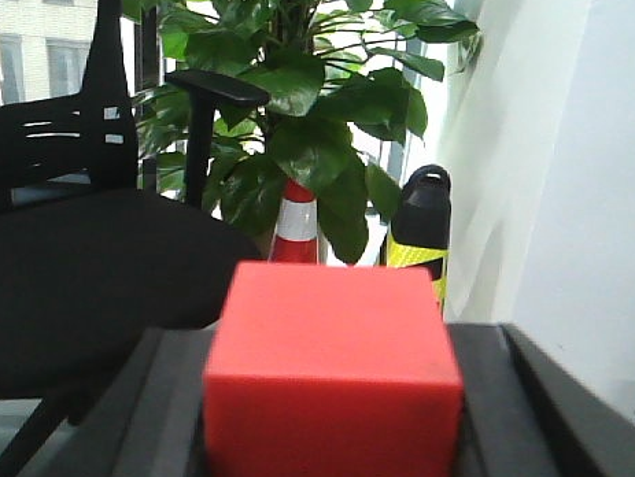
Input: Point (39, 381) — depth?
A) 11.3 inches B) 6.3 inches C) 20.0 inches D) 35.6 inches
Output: D)
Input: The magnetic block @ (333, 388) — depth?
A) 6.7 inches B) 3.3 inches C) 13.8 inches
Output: B)
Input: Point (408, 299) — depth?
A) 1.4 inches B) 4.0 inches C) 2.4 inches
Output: B)
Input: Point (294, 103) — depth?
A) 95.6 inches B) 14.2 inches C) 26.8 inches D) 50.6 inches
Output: D)
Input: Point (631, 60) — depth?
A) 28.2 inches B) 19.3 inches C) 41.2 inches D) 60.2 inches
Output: C)
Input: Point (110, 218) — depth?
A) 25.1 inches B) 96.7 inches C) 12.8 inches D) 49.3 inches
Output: D)
